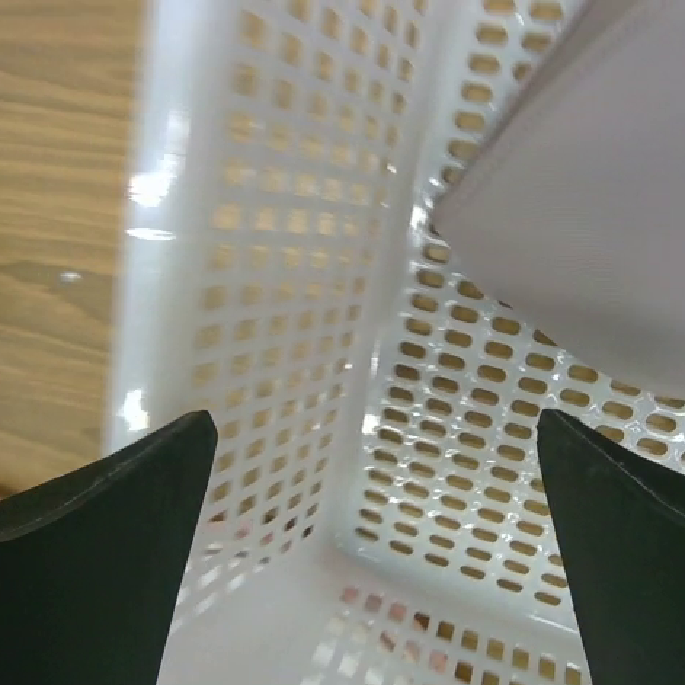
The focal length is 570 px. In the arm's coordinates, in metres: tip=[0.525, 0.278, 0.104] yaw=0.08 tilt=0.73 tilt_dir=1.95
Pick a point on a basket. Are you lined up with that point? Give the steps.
Basket: pixel (377, 553)
Going straight down, the gripper lands at: (431, 361)
Error right in the image ≈ -0.025 m
Error up in the image ≈ -0.089 m
Image right, in the arm's axes = (cos(yaw), sin(yaw)) = (cos(0.08), sin(0.08)) = (0.997, 0.080)
Image up, in the arm's axes = (-sin(yaw), cos(yaw)) = (-0.080, 0.997)
Move = error right × image right + error up × image up = -0.025 × (0.997, 0.080) + (-0.089) × (-0.080, 0.997) = (-0.018, -0.091) m
New position = tip + move = (0.525, 0.278) + (-0.018, -0.091) = (0.507, 0.187) m
Distance to move = √((-0.018)² + (-0.091)²) = 0.093 m
Lined up (within 0.02 m)? 0.093 ≥ 0.02, so no
